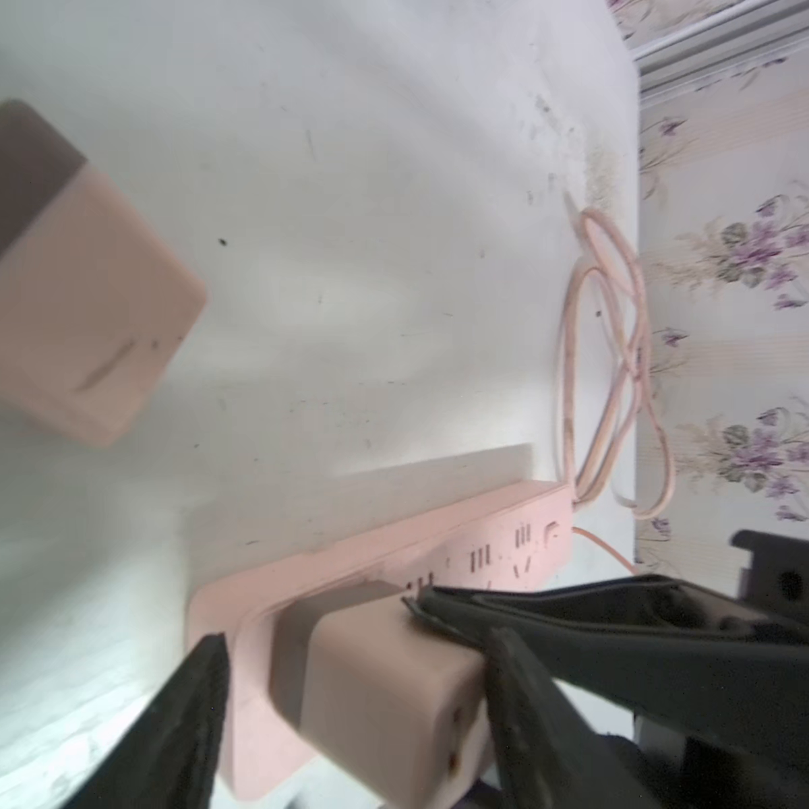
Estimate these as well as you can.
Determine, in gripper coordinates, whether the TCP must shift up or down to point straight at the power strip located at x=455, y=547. down
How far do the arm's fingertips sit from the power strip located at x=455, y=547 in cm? ~8.1 cm
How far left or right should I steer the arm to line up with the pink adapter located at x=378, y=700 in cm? 0.4 cm to the right
